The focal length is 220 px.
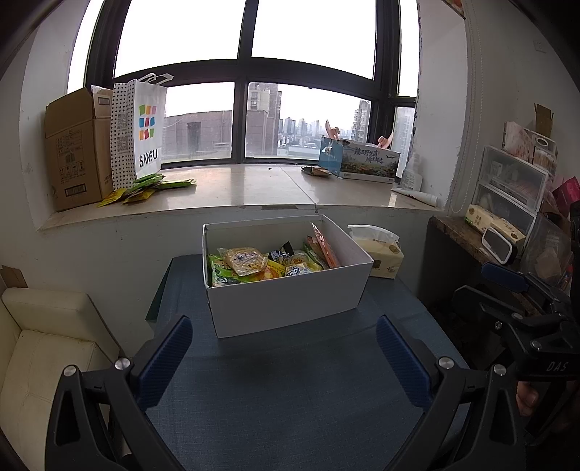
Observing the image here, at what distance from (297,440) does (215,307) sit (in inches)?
8.98

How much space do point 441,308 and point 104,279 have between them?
5.309ft

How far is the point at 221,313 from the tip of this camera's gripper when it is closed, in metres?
0.23

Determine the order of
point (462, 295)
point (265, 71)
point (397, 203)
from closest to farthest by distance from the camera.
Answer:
point (462, 295), point (397, 203), point (265, 71)

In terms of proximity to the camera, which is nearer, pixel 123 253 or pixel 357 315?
pixel 357 315

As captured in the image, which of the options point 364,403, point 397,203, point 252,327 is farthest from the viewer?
point 397,203

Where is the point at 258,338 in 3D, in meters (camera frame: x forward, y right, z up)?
(0.367, -0.048, -0.153)

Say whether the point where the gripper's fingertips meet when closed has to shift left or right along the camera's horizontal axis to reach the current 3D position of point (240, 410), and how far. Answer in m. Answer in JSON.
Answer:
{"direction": "left", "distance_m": 0.063}

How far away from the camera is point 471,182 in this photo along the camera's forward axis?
62.6 centimetres

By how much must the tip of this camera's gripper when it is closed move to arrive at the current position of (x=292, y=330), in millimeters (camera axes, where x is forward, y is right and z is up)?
(257, 13, -110)

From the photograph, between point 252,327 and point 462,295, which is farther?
point 252,327

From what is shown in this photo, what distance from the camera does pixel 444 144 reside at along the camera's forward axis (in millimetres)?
625

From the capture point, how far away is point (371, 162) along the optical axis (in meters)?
0.85

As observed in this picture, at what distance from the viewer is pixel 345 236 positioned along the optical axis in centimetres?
46.0

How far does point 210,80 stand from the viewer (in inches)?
28.94

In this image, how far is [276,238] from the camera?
52.3 cm

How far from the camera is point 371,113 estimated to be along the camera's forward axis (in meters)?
0.97

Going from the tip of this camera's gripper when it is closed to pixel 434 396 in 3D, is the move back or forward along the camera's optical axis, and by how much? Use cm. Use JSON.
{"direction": "back", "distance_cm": 8.1}

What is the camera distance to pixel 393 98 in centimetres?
85.8

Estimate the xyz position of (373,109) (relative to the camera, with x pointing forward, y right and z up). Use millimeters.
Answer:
(955, 468, 757)

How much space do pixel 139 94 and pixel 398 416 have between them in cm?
107.7

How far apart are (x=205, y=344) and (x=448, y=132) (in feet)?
3.30

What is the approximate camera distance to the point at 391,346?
89 millimetres

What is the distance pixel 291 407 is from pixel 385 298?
1.068 feet

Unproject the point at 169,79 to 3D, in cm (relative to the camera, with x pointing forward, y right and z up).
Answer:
(55.7, -43.0, 63.6)

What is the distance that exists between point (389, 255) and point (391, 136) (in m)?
0.69
